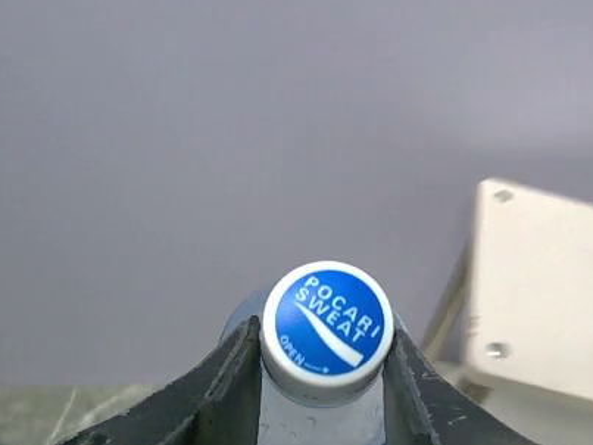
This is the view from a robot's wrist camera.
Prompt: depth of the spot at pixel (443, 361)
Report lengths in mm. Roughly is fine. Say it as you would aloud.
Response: Seven hundred six millimetres

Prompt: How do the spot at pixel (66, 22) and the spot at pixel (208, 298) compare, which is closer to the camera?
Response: The spot at pixel (66, 22)

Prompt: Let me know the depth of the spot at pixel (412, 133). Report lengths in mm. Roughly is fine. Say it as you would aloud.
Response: Four hundred eighty millimetres

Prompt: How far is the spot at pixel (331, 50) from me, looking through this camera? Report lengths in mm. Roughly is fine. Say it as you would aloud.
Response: Four hundred thirty-two millimetres

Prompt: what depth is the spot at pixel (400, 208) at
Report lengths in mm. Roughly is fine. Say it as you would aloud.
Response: Five hundred thirty-five millimetres

